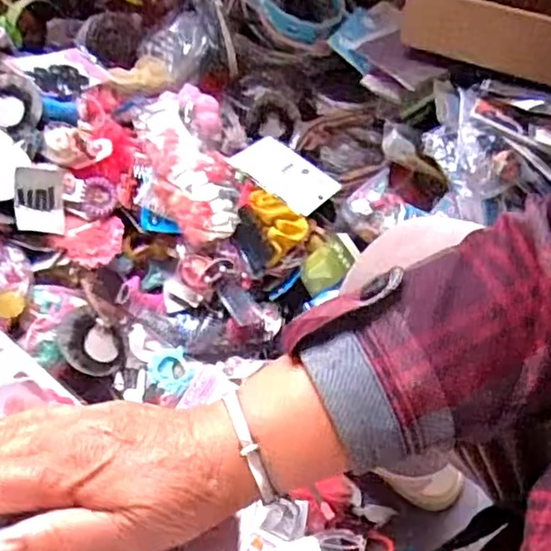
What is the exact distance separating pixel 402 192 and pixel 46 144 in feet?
1.71

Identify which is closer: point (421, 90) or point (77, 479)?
point (77, 479)

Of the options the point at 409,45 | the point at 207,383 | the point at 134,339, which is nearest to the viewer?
the point at 207,383

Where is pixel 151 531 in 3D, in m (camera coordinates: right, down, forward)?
(-0.051, 0.107, 0.266)

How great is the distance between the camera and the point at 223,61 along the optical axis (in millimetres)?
1119

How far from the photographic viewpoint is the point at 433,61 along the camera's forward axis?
98.3 cm

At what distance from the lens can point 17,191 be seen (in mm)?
855

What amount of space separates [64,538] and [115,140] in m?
0.79

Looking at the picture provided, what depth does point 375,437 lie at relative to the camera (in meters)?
0.30

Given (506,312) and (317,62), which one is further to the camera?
(317,62)

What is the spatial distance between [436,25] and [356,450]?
0.78 m

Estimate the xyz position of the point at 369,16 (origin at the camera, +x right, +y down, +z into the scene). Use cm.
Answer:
(15.5, -41.7, 106.7)

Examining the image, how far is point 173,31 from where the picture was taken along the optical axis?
1182mm

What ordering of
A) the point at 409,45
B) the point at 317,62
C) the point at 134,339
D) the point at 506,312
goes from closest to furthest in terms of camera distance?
1. the point at 506,312
2. the point at 134,339
3. the point at 409,45
4. the point at 317,62

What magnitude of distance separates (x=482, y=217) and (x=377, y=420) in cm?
73.0

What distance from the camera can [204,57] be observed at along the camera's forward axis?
111.3 centimetres

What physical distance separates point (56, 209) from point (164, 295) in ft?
0.60

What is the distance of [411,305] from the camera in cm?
32.0

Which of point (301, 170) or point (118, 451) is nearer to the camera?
point (118, 451)

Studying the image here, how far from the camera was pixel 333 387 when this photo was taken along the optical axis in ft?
1.00

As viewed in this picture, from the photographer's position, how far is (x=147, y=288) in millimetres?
945

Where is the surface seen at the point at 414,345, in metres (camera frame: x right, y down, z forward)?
(0.068, 0.034, 0.307)

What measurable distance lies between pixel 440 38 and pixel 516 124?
17.0 centimetres
